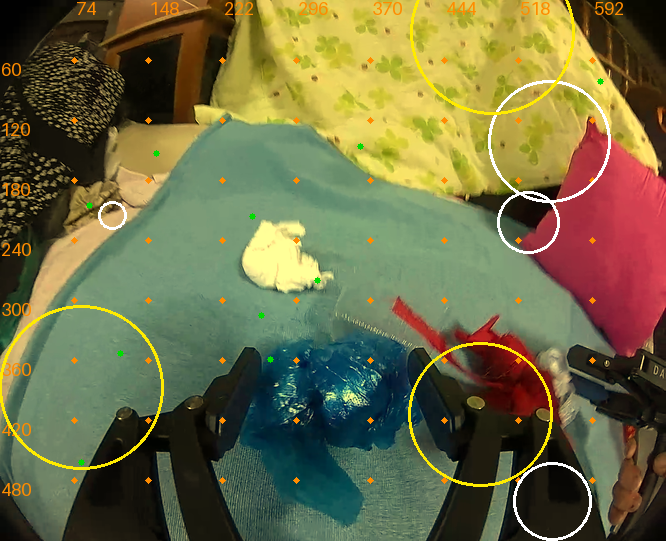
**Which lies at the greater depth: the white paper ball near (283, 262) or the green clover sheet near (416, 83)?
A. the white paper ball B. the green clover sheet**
B.

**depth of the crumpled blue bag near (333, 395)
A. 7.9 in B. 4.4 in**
B.

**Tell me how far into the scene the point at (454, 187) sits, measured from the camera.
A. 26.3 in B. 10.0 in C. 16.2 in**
A.

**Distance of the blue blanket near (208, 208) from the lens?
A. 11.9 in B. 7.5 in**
A.

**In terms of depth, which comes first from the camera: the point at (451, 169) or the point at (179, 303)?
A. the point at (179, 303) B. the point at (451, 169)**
A.

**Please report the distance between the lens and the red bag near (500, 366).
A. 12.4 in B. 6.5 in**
B.

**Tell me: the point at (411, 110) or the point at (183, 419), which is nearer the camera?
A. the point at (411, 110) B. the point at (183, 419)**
B.

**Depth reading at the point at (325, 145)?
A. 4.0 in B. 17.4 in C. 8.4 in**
B.

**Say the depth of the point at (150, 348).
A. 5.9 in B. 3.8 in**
A.

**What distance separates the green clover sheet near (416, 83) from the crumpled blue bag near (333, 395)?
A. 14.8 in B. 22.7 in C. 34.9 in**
C.

